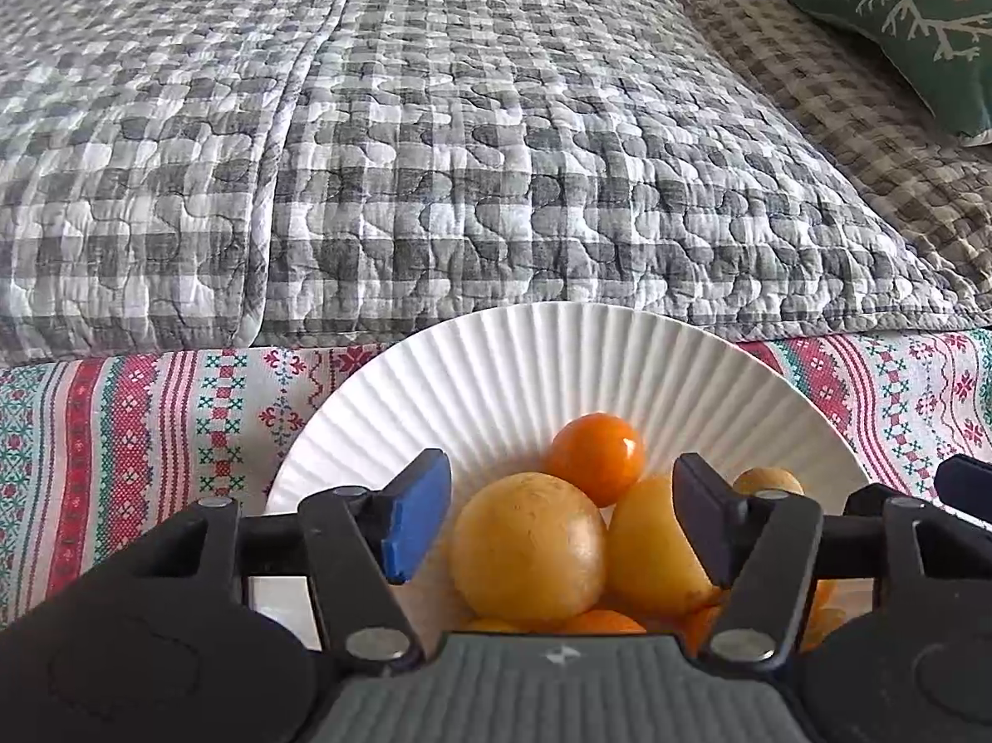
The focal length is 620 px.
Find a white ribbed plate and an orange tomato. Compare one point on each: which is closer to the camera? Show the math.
White ribbed plate: at (485, 388), depth: about 22.7 cm
Orange tomato: at (596, 452), depth: about 19.9 cm
Comparison: 19.9 < 22.7
Closer to the camera: orange tomato
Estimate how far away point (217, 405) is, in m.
0.214
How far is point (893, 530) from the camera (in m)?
0.083
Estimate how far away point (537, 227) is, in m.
0.276
